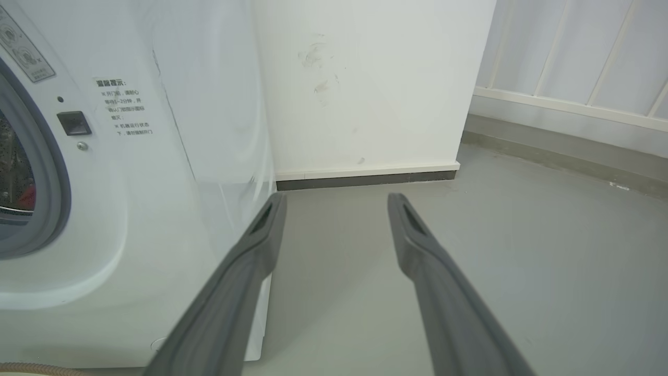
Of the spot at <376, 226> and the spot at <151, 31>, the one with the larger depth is the spot at <376, 226>.
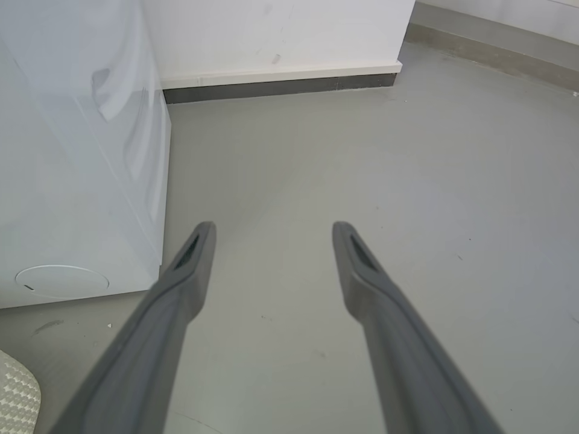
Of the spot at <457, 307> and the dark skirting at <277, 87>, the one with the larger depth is the dark skirting at <277, 87>.
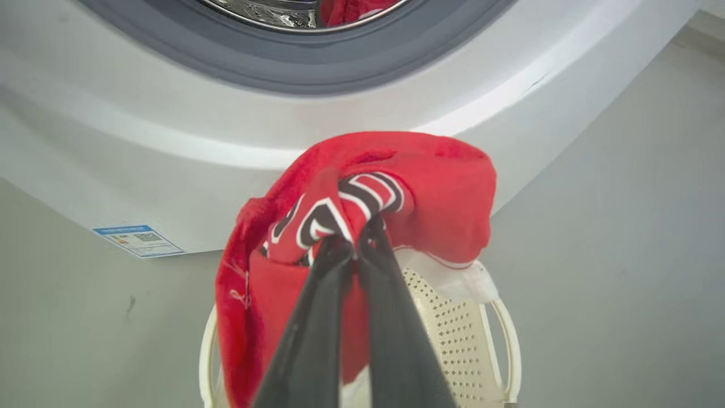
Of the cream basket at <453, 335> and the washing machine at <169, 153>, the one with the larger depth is the cream basket.
